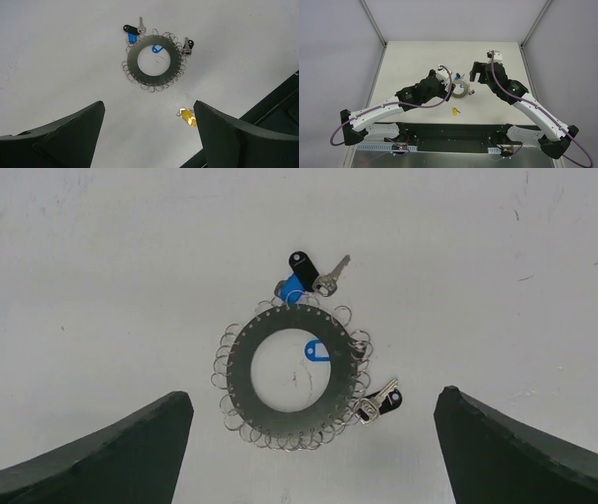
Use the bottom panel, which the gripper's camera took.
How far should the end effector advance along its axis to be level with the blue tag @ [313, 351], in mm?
194 mm.

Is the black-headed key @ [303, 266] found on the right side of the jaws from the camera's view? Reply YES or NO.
NO.

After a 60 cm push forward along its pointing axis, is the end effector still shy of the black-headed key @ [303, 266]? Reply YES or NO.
NO.

